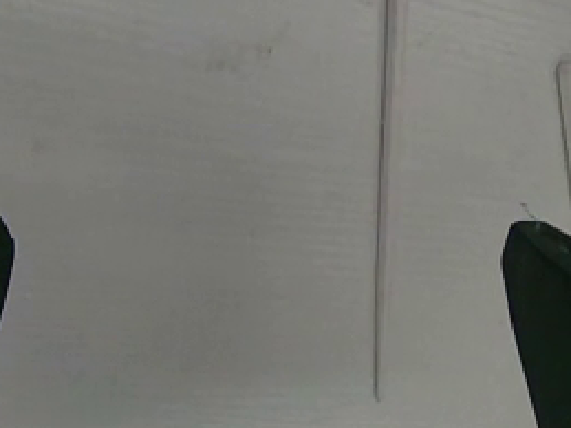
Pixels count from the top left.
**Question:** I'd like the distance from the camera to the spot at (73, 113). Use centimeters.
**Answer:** The depth is 26.0 cm.

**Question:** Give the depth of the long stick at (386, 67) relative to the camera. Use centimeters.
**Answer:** It's about 28.6 cm away.

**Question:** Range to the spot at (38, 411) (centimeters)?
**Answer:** Roughly 29.1 cm.

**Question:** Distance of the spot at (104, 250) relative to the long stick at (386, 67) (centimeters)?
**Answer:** Around 11.0 cm.

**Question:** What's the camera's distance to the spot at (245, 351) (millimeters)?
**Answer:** Depth: 308 mm.

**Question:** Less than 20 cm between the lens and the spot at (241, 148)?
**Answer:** nope

